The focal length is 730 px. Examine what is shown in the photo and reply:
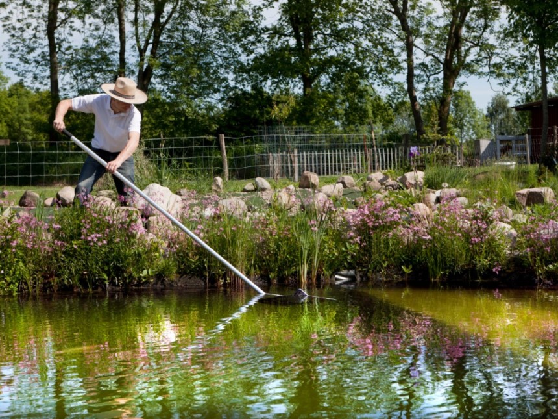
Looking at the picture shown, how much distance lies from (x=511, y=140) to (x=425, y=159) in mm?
9529

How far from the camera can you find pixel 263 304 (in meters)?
6.27

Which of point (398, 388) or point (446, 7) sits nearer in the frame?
point (398, 388)

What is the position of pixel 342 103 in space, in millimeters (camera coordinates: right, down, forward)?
(2500, -4138, 28672)

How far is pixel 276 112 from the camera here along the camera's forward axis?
23.0m

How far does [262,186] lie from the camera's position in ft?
45.4

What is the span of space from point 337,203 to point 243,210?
1.27m

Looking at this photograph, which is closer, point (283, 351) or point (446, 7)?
point (283, 351)

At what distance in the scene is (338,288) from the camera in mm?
7164

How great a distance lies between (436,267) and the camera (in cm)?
748

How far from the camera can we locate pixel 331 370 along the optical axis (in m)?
3.99

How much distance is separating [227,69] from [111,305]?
22358mm

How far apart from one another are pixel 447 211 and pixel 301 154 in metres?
12.5

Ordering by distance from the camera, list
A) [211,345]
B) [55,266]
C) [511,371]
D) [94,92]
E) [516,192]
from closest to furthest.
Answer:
[511,371]
[211,345]
[55,266]
[516,192]
[94,92]

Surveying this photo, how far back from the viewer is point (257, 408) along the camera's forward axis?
10.9 feet

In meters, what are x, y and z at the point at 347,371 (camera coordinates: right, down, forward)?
(0.37, 0.87, 3.96)

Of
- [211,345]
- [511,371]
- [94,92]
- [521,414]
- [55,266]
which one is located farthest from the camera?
[94,92]

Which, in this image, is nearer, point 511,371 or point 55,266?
point 511,371

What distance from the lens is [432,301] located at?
635 cm

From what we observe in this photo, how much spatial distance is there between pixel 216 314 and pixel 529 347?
2416 millimetres

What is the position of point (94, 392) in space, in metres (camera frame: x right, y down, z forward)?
(-0.92, 0.90, 3.63)

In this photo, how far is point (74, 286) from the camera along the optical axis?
7.21 metres

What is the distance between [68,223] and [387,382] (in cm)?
444
